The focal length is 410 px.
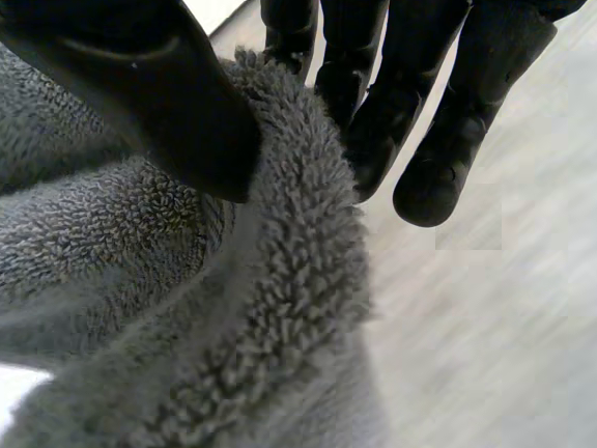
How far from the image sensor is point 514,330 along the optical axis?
0.465 m

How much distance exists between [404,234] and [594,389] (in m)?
0.266

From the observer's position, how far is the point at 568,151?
0.525 metres

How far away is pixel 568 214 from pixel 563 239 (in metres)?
0.034

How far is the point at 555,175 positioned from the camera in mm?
519

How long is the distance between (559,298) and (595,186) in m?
0.151

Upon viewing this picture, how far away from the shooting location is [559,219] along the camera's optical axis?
1.625 feet

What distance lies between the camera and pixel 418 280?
0.527 meters

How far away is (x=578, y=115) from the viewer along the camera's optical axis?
1.768ft

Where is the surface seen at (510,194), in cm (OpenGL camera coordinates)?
(27.6, 3.8, -52.9)

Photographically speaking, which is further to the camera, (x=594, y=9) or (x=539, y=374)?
(x=594, y=9)

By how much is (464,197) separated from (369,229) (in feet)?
0.443

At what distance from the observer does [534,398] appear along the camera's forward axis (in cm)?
43.2

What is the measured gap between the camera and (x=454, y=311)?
49.7cm

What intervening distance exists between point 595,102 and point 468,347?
1.209ft

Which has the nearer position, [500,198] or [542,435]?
[542,435]

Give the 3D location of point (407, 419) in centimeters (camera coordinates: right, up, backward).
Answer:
(12.7, -22.6, -46.7)

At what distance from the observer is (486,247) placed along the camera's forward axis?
1.684ft

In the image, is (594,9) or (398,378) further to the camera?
(594,9)

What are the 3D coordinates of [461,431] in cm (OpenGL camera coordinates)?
(18.0, -22.9, -44.3)

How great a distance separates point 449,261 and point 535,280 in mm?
99
